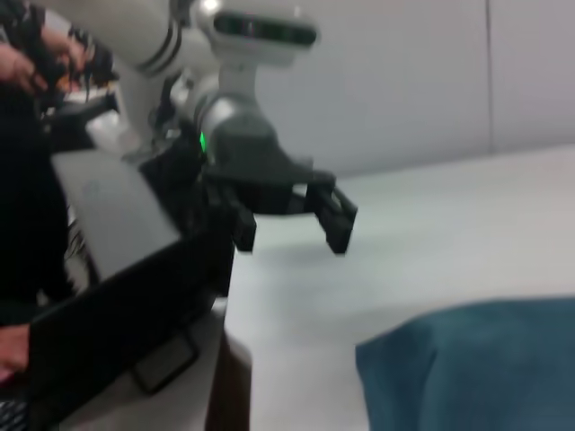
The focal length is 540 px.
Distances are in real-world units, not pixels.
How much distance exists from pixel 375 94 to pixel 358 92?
0.095ft

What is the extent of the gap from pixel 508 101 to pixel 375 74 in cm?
21.4

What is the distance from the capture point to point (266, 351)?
15.81 inches

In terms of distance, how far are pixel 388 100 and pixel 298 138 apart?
156 mm

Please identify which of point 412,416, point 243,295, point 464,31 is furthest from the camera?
point 464,31

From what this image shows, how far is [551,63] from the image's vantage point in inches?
33.28

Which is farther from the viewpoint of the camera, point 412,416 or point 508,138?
point 508,138

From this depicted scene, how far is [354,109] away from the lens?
87.7cm

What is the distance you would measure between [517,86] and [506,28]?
0.298ft

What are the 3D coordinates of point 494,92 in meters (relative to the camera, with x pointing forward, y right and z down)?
(0.864, 0.318, -0.199)

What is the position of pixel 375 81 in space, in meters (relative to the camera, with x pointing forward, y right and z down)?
(0.861, 0.131, -0.216)

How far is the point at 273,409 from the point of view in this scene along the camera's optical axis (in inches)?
13.12

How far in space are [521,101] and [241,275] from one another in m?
0.57

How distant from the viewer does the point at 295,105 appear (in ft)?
2.87

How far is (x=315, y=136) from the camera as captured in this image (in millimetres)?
892

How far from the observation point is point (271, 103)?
87.4cm

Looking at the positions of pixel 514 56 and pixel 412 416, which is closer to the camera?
pixel 412 416

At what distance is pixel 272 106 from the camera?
0.88 meters

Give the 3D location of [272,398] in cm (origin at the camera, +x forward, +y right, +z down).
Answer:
(34.4, -1.2, 11.3)

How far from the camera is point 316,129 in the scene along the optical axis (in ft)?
2.92

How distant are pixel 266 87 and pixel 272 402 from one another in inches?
24.30

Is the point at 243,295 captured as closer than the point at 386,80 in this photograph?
Yes

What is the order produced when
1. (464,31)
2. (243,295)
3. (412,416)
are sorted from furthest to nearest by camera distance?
1. (464,31)
2. (243,295)
3. (412,416)
